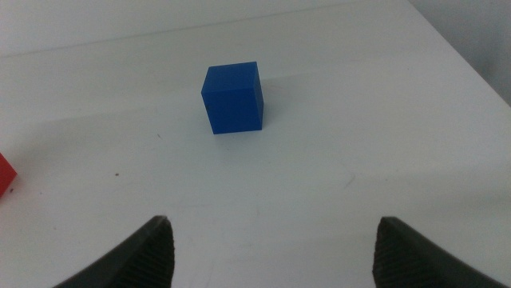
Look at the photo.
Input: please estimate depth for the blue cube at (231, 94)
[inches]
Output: Approximately 13.2 inches.
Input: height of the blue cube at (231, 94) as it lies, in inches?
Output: Approximately 2.0 inches.
